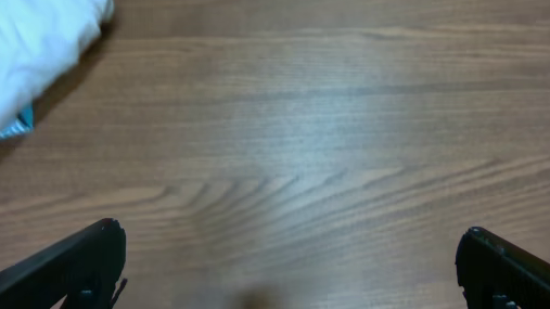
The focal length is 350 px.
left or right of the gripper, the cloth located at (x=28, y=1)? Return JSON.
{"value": "left"}

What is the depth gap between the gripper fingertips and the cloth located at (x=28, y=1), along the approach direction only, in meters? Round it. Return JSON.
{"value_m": 0.23}

